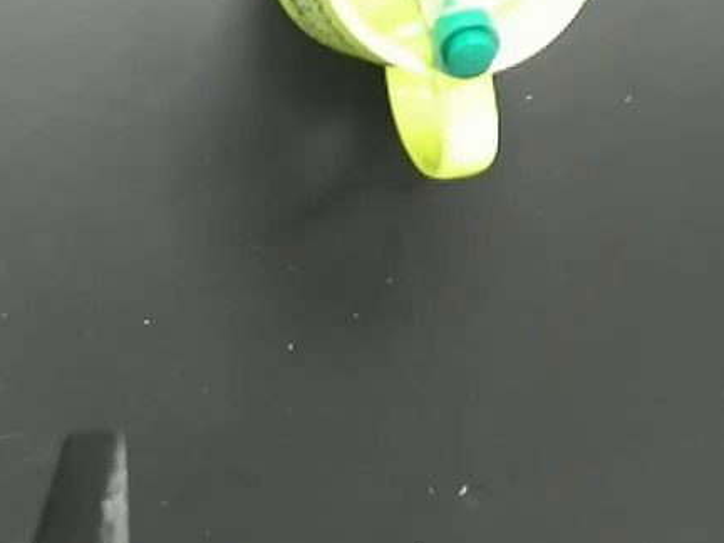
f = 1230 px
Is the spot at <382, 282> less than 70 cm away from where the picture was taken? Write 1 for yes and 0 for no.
1
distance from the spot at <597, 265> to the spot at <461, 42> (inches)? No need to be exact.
7
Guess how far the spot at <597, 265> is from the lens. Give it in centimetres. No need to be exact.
50
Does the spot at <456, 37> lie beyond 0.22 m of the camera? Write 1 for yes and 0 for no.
1
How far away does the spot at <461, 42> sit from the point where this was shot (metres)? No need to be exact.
0.35
